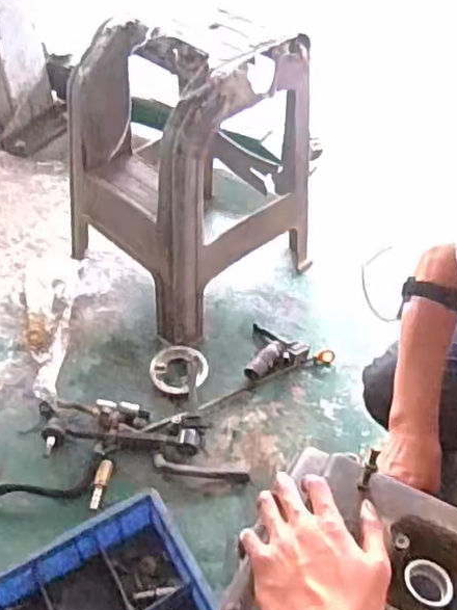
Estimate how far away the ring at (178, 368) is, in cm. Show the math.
Edges: (148, 371), (209, 371)
Real span ≈ 12.7 cm
Span in pixels = 209 − 148 = 61 px
Focal length ≈ 630 px
Distance = focal length × real span ÷ span in pixels = 630 × 12.7 ÷ 61 = 131.2 cm
